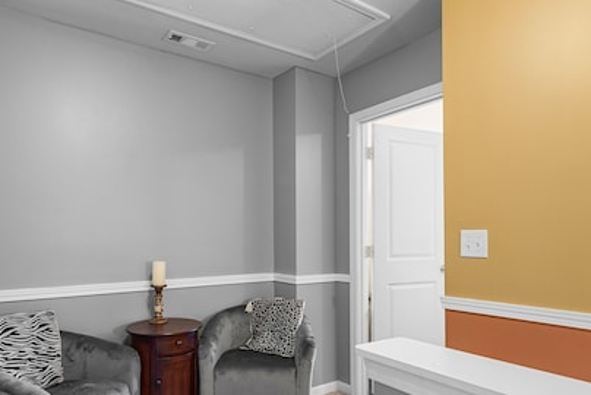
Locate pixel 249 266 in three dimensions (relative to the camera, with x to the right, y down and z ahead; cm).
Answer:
(-37, 56, 341)

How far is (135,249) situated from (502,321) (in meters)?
2.20

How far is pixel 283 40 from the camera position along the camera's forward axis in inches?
116

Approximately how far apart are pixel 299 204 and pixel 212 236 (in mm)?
704

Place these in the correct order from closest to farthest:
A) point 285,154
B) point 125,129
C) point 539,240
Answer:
point 539,240, point 125,129, point 285,154

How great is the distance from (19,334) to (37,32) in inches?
69.1

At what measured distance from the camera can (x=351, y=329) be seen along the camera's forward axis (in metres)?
3.35

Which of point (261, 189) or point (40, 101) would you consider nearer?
point (40, 101)

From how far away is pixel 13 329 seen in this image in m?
2.14

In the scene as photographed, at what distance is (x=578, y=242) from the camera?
1757mm

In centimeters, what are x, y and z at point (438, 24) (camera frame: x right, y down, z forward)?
(86, -104, 283)

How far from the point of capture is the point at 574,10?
1874 mm

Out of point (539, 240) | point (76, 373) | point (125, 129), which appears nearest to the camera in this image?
point (539, 240)

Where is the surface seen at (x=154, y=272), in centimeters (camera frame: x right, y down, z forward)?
(-92, 50, 279)

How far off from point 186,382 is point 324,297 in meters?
1.34

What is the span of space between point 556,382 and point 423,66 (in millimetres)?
2524

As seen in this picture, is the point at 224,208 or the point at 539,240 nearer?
the point at 539,240

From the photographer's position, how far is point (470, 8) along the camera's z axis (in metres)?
2.25

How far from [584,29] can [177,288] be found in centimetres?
262

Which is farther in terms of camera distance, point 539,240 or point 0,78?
point 0,78

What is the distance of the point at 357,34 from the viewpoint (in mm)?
2886

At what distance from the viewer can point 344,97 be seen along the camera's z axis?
3651 mm

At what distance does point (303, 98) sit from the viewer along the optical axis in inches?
138
